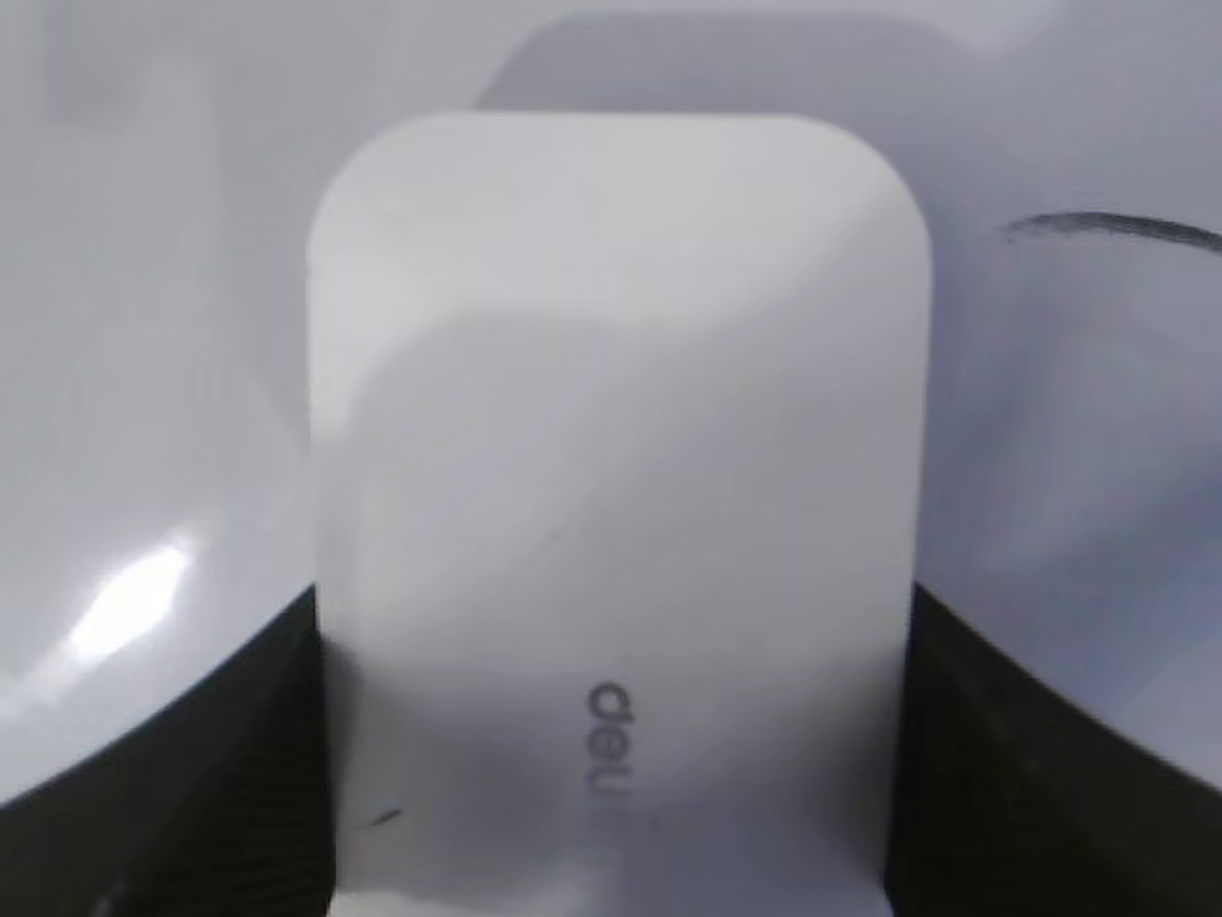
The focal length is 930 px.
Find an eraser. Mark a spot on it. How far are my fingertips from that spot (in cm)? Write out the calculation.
Where the fingertips would meet: pixel (606, 620), depth ≈ 12.1 cm
Eraser: pixel (613, 440), depth ≈ 8.7 cm
Forward = object depth − fingertip depth = 8.7 − 12.1 = -3.4 cm
Right of the fingertips ≈ 0.1 cm
Down from the fingertips ≈ -2.4 cm
Straight-line distance = √(forward² + right² + down²) = √((-3.4)² + 0.1² + (-2.4)²) = 4.2 cm
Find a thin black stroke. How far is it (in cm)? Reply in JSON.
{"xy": [1116, 230], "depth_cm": 12.8}
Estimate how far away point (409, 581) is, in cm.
9.0
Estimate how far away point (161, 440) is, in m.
0.141
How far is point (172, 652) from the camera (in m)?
0.149
